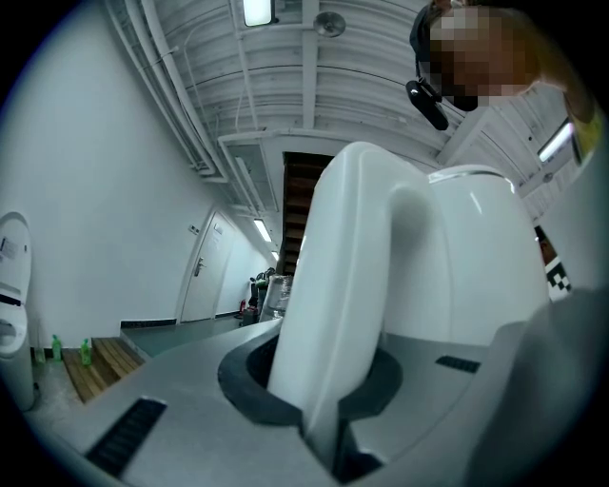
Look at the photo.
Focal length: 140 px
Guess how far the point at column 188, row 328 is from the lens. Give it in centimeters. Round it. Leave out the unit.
173
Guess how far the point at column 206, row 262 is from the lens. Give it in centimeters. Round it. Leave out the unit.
237
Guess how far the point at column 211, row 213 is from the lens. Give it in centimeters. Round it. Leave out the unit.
233
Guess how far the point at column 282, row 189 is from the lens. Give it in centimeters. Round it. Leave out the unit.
217
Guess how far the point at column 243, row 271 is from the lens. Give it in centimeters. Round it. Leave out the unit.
401
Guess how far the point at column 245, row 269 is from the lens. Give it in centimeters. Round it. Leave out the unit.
415
